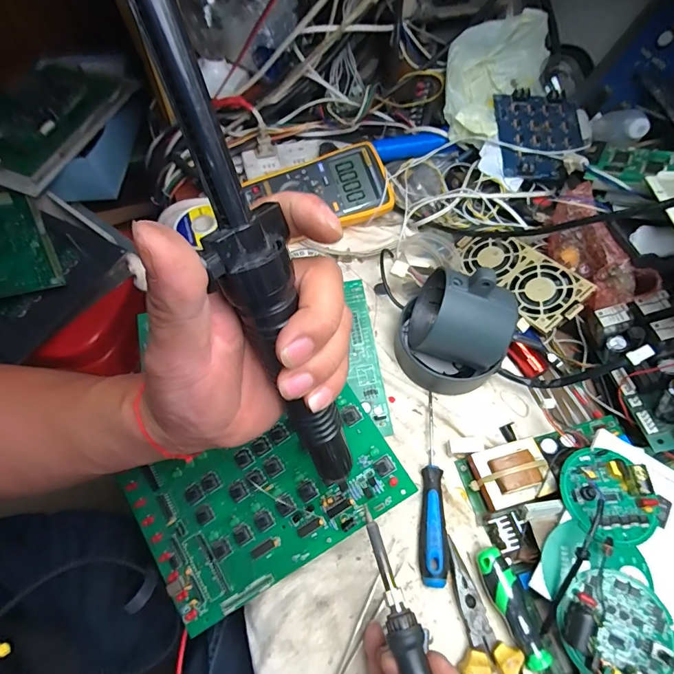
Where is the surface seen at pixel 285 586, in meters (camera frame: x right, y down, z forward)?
(-0.041, 0.200, 0.320)

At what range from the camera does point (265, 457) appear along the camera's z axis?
319mm

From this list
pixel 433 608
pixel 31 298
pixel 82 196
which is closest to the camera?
pixel 433 608

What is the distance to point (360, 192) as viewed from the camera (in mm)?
476

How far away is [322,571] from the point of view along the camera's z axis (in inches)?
12.74

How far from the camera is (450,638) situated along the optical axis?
30.3 cm

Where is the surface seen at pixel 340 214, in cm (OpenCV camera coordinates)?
(0.4, -14.5, 47.3)

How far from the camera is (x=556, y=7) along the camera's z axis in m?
0.589

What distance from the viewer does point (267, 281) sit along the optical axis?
161 mm

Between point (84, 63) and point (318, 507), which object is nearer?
point (318, 507)

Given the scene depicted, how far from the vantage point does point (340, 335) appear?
186mm

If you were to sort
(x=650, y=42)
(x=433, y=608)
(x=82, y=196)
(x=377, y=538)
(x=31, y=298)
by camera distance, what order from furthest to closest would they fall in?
(x=82, y=196) → (x=31, y=298) → (x=650, y=42) → (x=433, y=608) → (x=377, y=538)

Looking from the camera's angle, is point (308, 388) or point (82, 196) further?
point (82, 196)

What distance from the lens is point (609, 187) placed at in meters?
0.390

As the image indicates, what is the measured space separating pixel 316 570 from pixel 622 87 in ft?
2.112

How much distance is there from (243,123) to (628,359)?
526 millimetres

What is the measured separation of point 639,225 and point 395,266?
0.223 m

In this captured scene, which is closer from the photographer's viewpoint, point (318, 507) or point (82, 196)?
point (318, 507)

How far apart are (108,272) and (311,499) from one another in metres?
0.540

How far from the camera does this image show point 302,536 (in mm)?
306

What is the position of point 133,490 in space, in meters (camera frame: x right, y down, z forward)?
(-0.174, 0.131, 0.342)

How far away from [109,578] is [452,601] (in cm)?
33.9

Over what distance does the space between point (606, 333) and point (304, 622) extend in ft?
1.187
